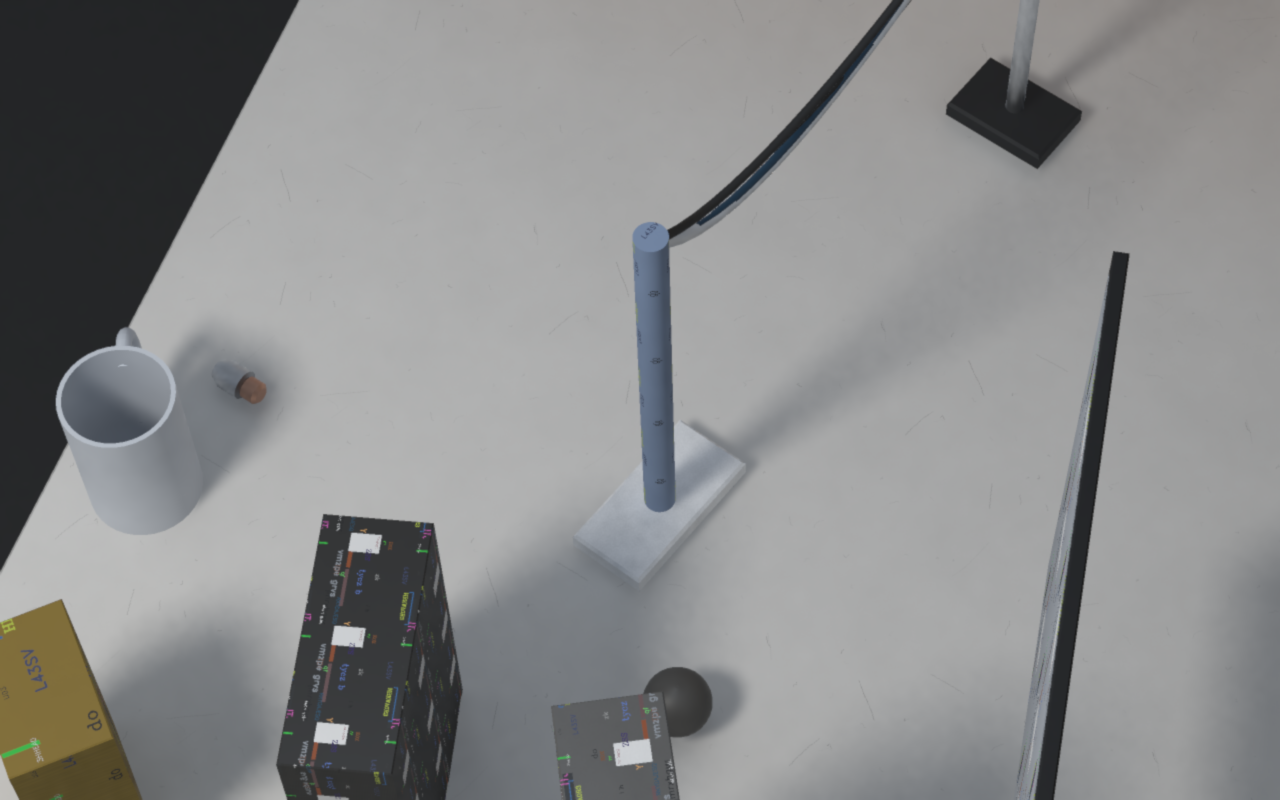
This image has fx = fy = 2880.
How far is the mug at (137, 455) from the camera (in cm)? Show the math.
Physical span ≈ 12.6 cm
Edge pixels: (98, 350), (165, 529)
Span in the image = sqrt((165 - 98)^2 + (529 - 350)^2) = 191 px
Distance = focal length * physical span / span in the image = 2880 * 12.6 / 191 = 190.0 cm
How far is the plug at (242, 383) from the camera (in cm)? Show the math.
Physical span ≈ 3.9 cm
Edge pixels: (214, 366), (263, 397)
Span in the image = sqrt((263 - 214)^2 + (397 - 366)^2) = 58 px
Distance = focal length * physical span / span in the image = 2880 * 3.9 / 58 = 193.7 cm
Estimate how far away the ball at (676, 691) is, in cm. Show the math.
Physical span ≈ 4.1 cm
Edge pixels: (663, 670), (700, 728)
Span in the image = sqrt((700 - 663)^2 + (728 - 670)^2) = 69 px
Distance = focal length * physical span / span in the image = 2880 * 4.1 / 69 = 171.1 cm
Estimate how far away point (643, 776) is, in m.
1.446
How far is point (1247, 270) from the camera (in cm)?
193.0
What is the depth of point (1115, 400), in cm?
188.0
